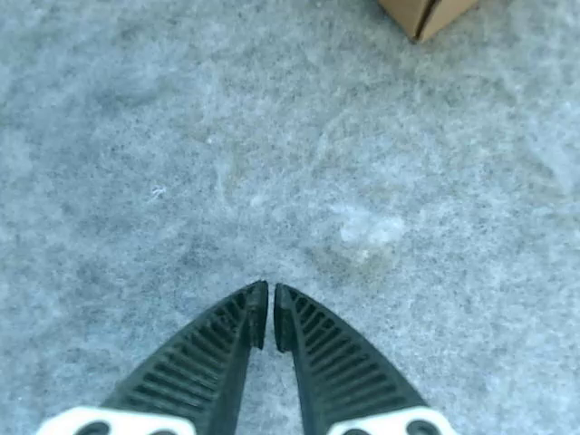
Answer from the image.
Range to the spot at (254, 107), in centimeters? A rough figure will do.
Approximately 15 centimeters.
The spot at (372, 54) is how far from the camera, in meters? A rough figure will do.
Somewhere near 0.15 meters.
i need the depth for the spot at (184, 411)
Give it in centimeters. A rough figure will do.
Approximately 8 centimeters.
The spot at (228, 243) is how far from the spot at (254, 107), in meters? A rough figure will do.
Best guess: 0.05 meters.
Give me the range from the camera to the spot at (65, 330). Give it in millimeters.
Looks like 139 millimeters.
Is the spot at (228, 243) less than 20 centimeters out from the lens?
yep
